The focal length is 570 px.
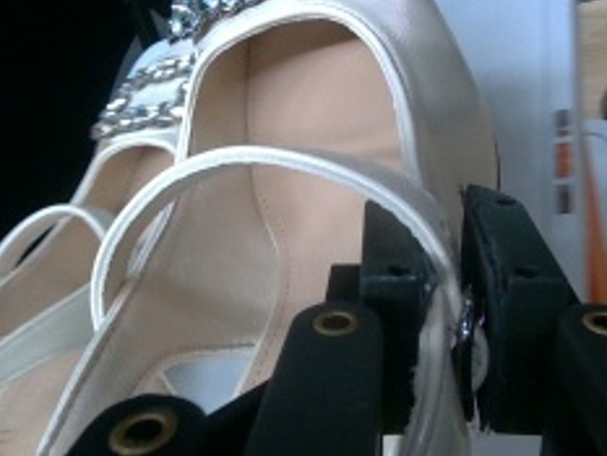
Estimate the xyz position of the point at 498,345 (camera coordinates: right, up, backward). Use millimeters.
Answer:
(26, -16, -74)

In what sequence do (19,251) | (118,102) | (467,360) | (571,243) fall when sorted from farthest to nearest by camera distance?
(118,102)
(19,251)
(571,243)
(467,360)

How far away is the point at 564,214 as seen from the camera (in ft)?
0.54

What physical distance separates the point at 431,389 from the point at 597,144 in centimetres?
30.0

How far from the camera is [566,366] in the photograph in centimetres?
6.5

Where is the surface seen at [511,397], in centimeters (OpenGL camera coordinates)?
(2.8, -2.3, -7.5)

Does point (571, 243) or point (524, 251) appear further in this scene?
point (571, 243)

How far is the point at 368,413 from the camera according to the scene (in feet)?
0.19

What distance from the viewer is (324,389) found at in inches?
2.41

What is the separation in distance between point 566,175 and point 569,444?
12.1 cm

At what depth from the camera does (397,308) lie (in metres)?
0.08

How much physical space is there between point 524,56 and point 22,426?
0.21 meters

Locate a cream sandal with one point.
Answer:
(352, 118)

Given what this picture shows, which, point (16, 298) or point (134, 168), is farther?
point (134, 168)

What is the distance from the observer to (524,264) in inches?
2.97

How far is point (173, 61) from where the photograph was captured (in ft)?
0.79

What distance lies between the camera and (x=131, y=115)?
0.781 ft

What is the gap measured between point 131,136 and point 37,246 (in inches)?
2.25
